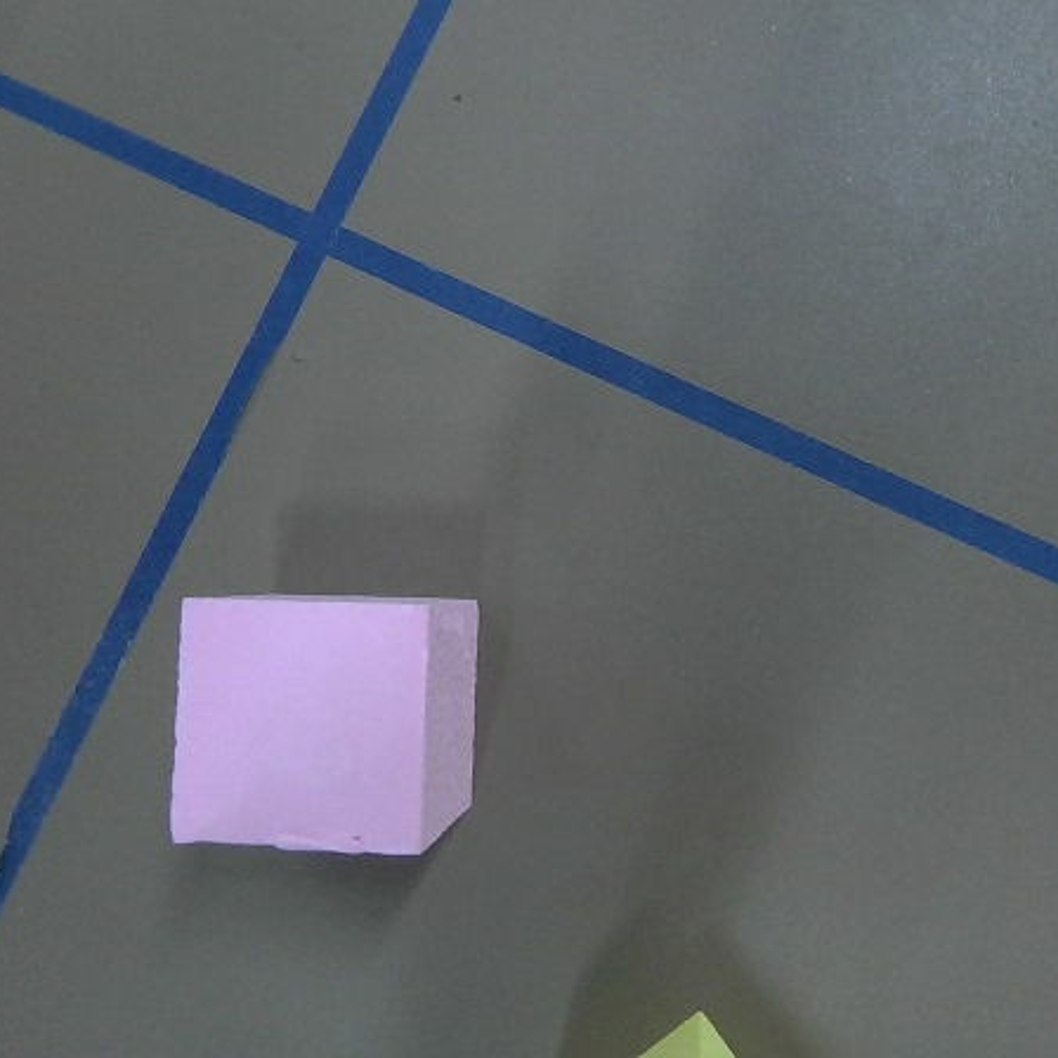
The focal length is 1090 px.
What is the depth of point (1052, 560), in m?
0.320
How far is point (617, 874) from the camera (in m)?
0.319
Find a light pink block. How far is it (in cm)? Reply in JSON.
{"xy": [327, 709], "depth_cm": 26.7}
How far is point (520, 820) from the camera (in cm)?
32.2
